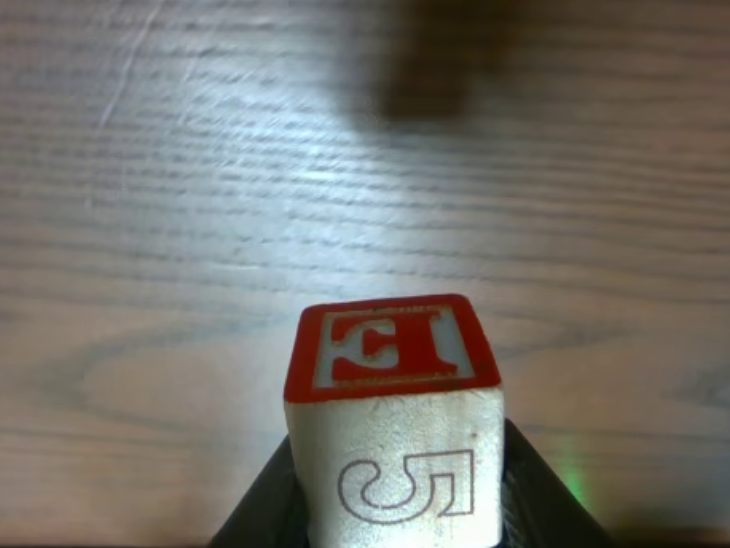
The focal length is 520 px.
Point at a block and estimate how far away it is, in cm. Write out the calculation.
Pixel: (392, 386)
Opposite edges: (290, 436), (502, 418)
Size in the image = sqrt((502 - 290)^2 + (436 - 418)^2) = 213 px
Physical size ≈ 2.9 cm
Depth = focal length * physical size / size in the image = 520 * 2.9 / 213 = 7.1 cm
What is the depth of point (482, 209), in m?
0.133
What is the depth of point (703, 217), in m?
0.136
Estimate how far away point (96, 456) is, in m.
0.219
